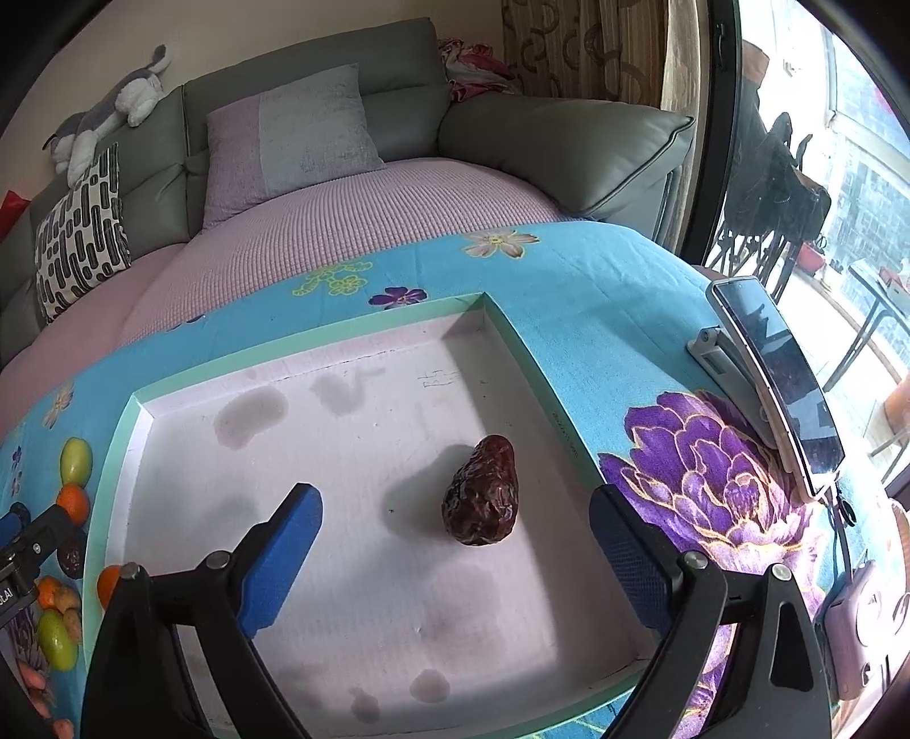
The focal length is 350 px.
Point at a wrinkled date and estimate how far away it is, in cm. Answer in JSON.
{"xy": [482, 496], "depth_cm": 12.7}
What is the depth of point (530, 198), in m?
0.45
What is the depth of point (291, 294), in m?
0.30
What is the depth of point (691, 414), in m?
0.18
